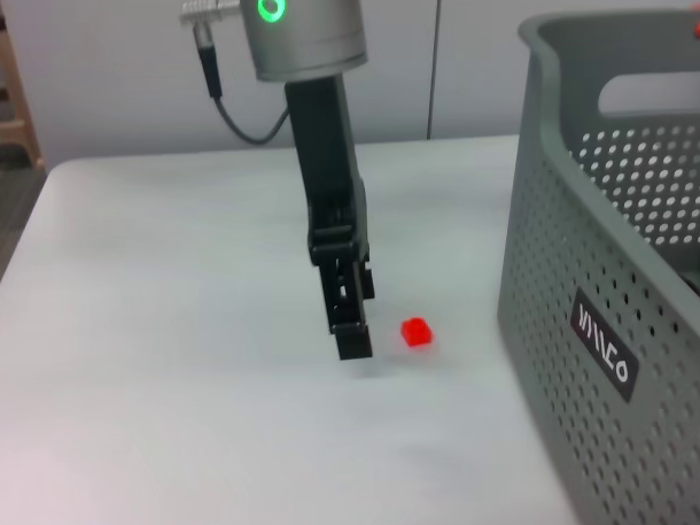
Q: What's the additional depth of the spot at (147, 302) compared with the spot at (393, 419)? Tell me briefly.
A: The spot at (147, 302) is farther by 3.5 inches.
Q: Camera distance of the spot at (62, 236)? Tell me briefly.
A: Roughly 21.8 inches from the viewpoint.
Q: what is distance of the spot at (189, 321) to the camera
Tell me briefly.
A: 18.4 inches or so.
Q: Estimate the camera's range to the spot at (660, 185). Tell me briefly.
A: It's about 18.2 inches away.
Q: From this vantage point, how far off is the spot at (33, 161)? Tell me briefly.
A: That's 87.9 inches.
